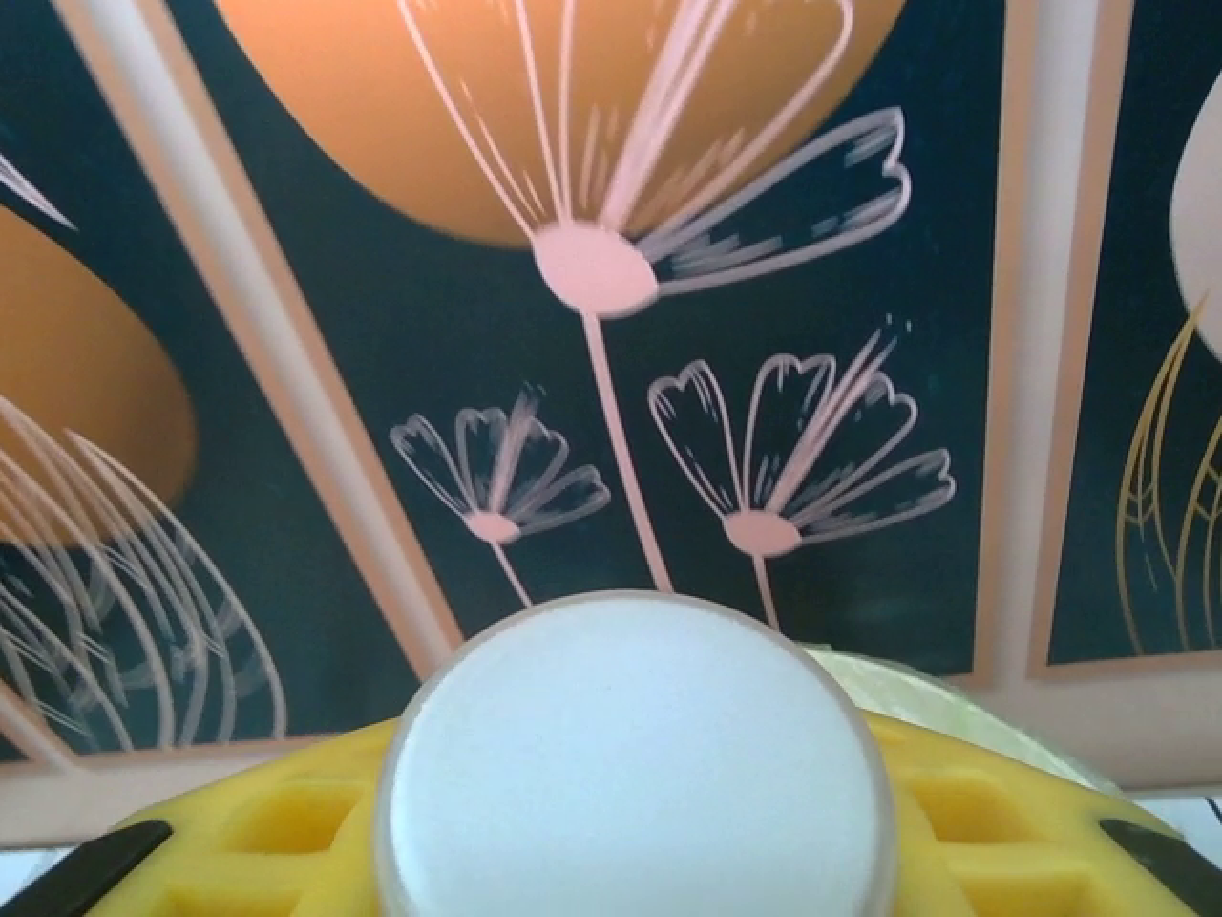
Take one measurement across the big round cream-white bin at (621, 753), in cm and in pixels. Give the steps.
Physical span: about 4.2 cm
Opposite edges: (388, 754), (877, 754)
Span in pixels = 877 - 388 = 489 px
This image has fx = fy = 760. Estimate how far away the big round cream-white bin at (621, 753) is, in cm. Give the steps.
Distance from the camera = focal length * physical span / span in pixels = 760 * 4.2 / 489 = 6.5 cm
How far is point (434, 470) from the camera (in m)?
0.41
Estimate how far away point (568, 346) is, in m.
0.36
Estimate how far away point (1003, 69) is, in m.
0.28
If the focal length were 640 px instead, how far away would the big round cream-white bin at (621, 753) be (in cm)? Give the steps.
Distance from the camera = focal length * physical span / span in pixels = 640 * 4.2 / 489 = 5.5 cm
